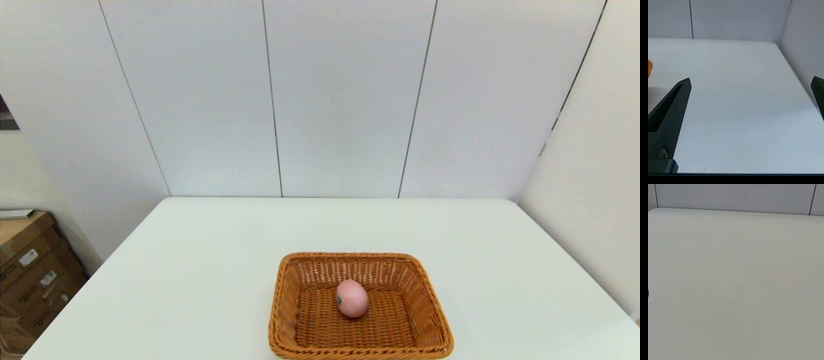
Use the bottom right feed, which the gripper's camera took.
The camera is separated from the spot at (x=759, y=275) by 49.0 centimeters.
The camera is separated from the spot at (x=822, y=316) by 41.7 centimeters.
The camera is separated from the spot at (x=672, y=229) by 60.7 centimeters.
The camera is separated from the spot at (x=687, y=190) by 67.5 centimeters.
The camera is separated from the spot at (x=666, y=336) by 36.9 centimeters.
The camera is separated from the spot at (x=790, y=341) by 37.3 centimeters.
